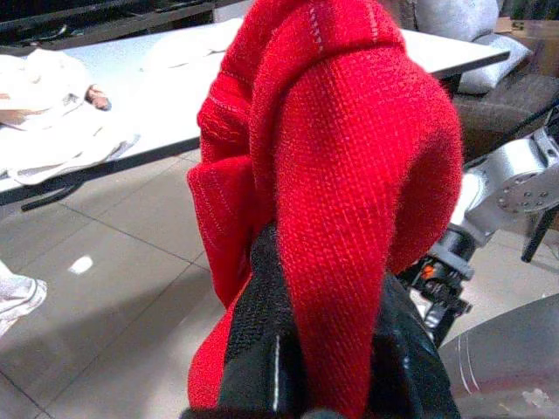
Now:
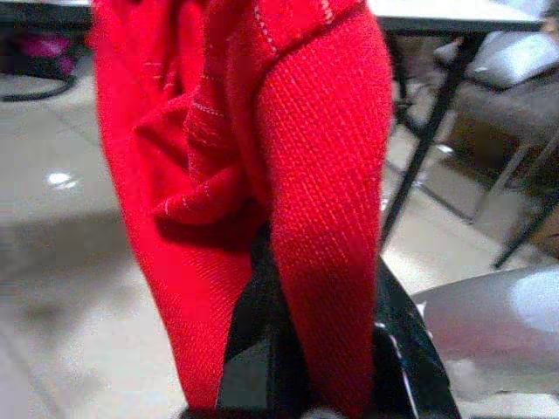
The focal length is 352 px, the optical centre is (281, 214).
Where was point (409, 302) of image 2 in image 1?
on the gripper
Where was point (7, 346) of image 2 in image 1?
out of view
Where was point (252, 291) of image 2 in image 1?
on the gripper
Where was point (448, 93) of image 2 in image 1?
hidden
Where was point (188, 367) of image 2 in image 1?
on the gripper
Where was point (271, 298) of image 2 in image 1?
on the gripper
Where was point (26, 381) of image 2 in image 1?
out of view
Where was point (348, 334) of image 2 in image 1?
on the gripper
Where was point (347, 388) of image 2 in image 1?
on the gripper
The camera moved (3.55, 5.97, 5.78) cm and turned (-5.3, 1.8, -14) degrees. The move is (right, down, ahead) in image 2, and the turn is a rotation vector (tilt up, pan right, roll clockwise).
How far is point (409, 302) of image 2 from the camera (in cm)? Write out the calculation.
Same point in image 1: it moves with the camera, so can't triangulate
Depth: about 6.9 cm
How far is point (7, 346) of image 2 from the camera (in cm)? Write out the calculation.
Same point in image 1: out of view, so can't triangulate
Depth: about 74.3 cm
